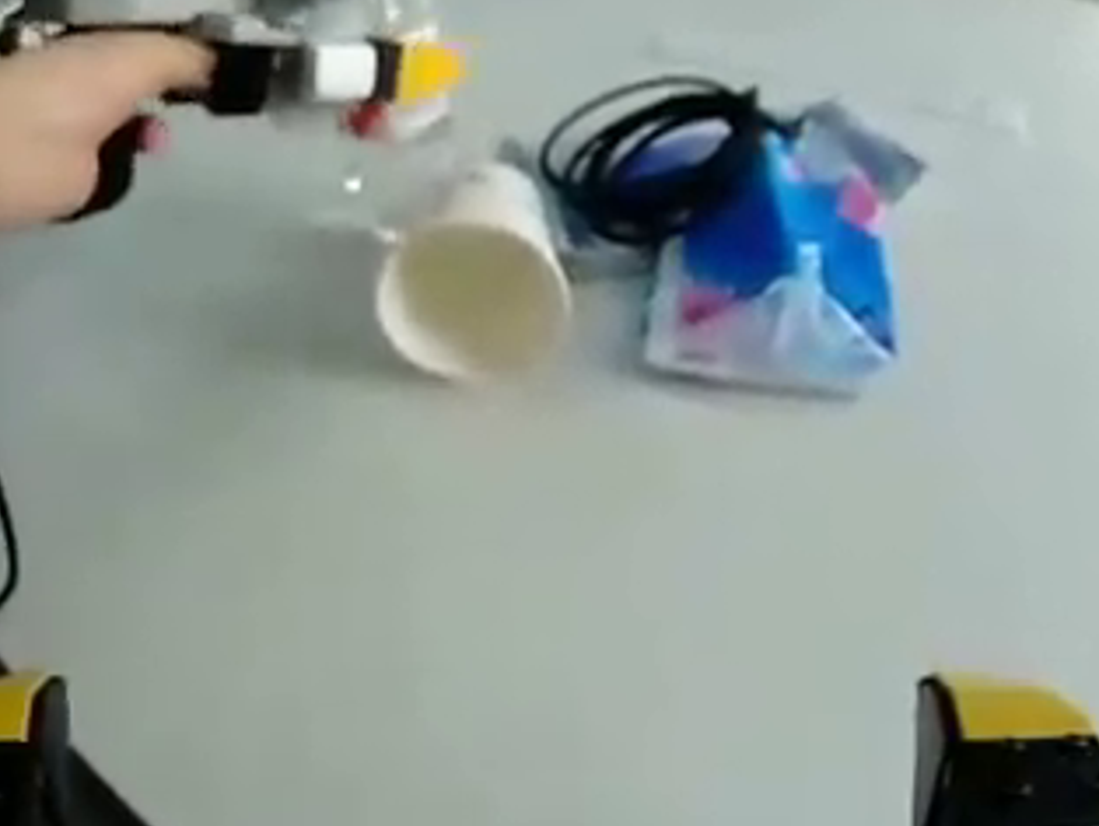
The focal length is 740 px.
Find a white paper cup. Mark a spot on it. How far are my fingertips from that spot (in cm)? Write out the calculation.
Where the fingertips would meet: at (549, 667), depth ~ 12.8 cm
White paper cup: at (477, 299), depth ~ 28.3 cm
Forward = object depth - fingertip depth = 28.3 - 12.8 = 15.5 cm
Right of the fingertips ~ -1.5 cm
Down from the fingertips ~ -8.0 cm
Total distance = sqrt(forward**2 + right**2 + down**2) = sqrt(15.5**2 + (-1.5)**2 + (-8.0)**2) = 17.5 cm
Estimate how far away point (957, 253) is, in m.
0.317
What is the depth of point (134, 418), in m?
0.306
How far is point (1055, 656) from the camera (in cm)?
16.9
